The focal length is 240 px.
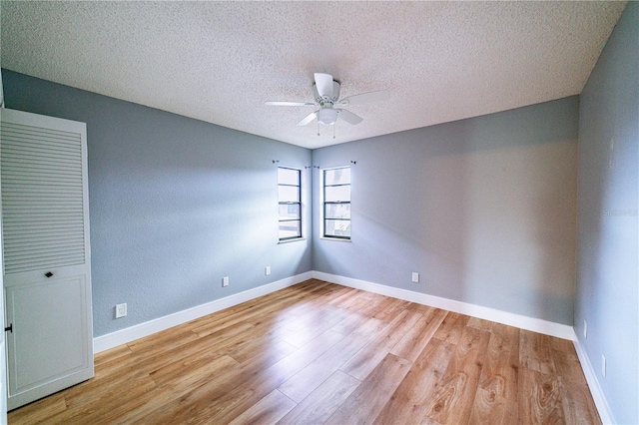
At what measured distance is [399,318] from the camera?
3.09 m

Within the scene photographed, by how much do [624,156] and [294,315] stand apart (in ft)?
10.6

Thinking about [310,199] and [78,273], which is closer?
[78,273]

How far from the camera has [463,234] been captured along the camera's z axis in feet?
10.5

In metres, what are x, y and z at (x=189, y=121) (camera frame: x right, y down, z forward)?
(-1.65, -1.16, 3.09)

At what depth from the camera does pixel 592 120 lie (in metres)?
2.06

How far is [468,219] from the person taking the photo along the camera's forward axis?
3162mm

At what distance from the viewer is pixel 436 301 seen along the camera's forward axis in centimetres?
342

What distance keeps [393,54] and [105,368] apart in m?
3.58

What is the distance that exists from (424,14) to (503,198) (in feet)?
7.86

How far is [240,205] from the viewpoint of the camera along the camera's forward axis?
12.0 feet

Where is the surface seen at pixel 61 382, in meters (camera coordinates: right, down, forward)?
(-2.04, 1.34, 1.92)

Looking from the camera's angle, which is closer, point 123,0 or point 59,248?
point 123,0

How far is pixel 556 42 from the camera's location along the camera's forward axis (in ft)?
5.52

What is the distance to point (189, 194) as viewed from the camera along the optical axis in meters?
3.10

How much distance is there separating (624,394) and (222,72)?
11.2ft

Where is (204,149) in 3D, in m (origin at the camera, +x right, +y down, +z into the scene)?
(-1.53, -0.84, 3.23)

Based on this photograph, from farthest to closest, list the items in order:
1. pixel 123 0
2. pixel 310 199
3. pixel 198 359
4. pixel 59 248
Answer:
pixel 310 199 > pixel 198 359 > pixel 59 248 > pixel 123 0

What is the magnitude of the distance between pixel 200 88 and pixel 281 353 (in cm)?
268

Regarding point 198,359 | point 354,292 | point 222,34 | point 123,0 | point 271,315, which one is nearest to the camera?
point 123,0

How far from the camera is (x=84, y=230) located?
2.05 m

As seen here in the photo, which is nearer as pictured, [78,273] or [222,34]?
[222,34]

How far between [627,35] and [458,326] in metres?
2.80
